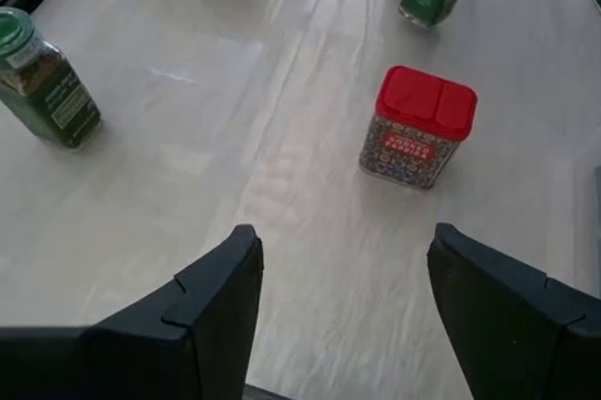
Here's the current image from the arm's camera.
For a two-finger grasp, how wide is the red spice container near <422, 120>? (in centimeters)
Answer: 6.1 cm
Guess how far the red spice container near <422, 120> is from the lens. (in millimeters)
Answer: 276 mm
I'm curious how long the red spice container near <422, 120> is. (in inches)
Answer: 3.5 in
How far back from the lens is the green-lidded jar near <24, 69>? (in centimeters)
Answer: 27.8 cm
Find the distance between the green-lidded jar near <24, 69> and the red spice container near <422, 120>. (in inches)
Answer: 10.7 in
